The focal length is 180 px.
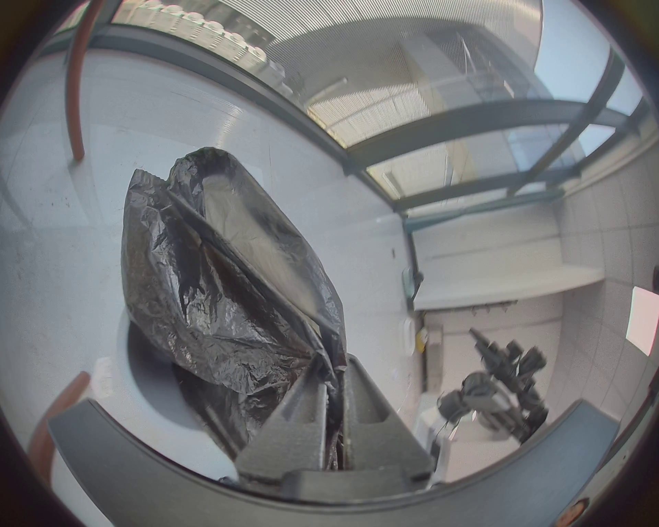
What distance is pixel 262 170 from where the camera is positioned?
54.4 cm

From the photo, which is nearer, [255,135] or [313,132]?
[255,135]

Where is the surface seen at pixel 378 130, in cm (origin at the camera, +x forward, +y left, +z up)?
(92.5, -30.5, 82.4)

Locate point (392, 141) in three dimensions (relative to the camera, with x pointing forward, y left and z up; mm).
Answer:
(938, -393, 757)

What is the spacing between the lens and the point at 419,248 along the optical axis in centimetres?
301.5

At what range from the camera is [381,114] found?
0.783 metres

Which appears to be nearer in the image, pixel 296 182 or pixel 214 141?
pixel 214 141

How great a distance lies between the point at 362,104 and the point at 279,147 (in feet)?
1.669

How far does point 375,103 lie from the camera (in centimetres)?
70.0

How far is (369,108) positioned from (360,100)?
81 mm

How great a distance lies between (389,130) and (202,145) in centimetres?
105.3

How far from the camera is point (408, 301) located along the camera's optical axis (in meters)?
2.271

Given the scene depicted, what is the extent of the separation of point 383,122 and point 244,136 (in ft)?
2.656

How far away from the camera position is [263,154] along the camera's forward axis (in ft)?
1.793

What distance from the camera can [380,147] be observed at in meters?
0.983

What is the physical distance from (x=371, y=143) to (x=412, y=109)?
33.9 centimetres

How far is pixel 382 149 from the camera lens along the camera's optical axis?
38.52 inches

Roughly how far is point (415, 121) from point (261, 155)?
37.39 inches

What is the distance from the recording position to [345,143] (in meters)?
1.036

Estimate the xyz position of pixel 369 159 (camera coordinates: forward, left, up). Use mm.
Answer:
(1034, -260, 673)

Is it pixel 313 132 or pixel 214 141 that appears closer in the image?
pixel 214 141
